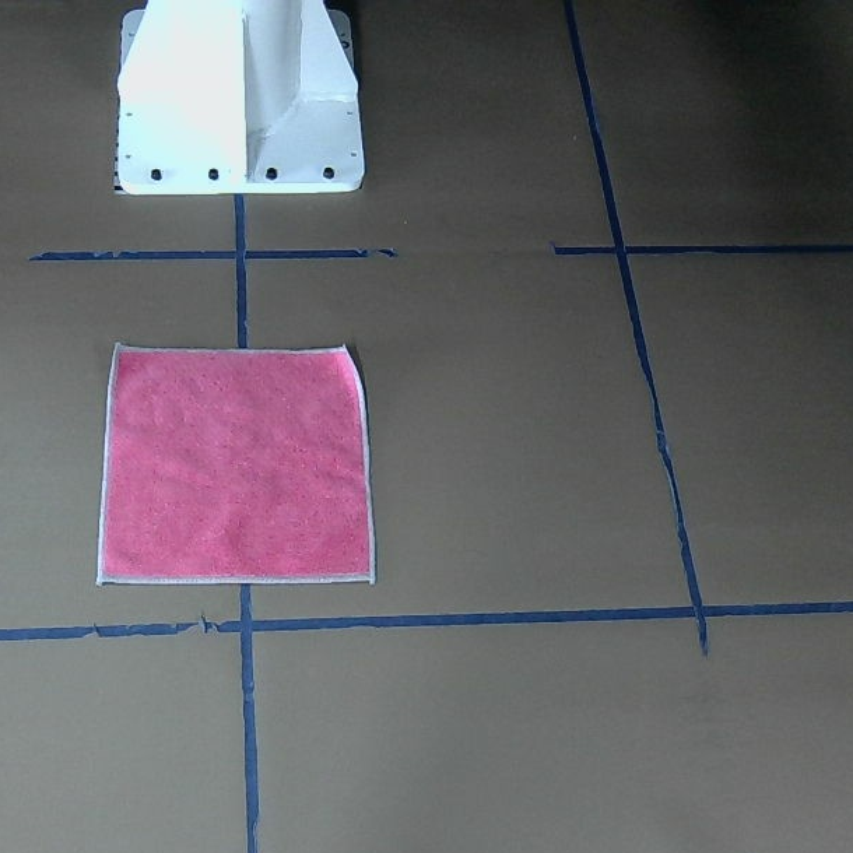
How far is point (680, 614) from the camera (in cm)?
85.8
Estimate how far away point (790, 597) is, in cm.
87.2
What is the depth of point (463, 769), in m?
0.790
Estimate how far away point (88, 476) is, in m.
0.889
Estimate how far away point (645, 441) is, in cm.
93.1
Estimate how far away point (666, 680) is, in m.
0.837
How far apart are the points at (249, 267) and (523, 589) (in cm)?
42.9
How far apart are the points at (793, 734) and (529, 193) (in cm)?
61.1
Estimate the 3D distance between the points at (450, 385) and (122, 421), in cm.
32.0
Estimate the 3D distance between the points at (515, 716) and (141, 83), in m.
0.756
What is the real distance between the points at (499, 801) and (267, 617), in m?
0.245
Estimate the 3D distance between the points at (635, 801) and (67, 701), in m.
0.475
